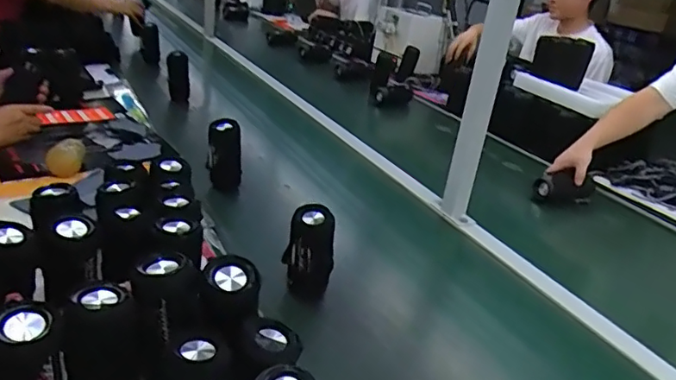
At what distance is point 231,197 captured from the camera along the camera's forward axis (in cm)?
121.6

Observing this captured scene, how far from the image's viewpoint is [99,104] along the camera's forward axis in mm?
1673

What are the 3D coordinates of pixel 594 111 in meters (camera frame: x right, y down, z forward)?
(0.794, -0.241, 1.693)

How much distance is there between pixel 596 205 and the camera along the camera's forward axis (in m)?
1.383

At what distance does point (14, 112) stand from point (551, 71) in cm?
156.8

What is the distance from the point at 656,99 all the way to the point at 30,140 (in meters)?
1.582

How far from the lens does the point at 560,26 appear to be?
226.2 centimetres

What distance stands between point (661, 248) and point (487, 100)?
2.043 ft

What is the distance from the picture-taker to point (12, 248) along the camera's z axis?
0.642 metres

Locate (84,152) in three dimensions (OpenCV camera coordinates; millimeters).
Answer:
(-576, -85, 1242)

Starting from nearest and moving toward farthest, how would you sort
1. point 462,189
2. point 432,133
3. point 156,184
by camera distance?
1. point 156,184
2. point 462,189
3. point 432,133

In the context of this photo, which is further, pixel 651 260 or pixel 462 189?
pixel 651 260

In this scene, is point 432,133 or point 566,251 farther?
point 432,133

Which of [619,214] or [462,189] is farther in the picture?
[619,214]

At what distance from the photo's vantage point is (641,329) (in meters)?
1.435

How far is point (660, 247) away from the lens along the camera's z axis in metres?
1.339

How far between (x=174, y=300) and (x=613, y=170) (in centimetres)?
139.4

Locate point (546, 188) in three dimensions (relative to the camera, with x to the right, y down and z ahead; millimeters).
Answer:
(517, -3, 1358)

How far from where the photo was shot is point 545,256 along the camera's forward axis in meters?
1.545

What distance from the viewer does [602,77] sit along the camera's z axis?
215.0 cm

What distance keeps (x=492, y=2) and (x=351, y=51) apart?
178.3 centimetres

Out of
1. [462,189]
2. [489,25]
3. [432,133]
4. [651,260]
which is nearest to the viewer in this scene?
[489,25]

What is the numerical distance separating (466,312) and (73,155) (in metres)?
0.856
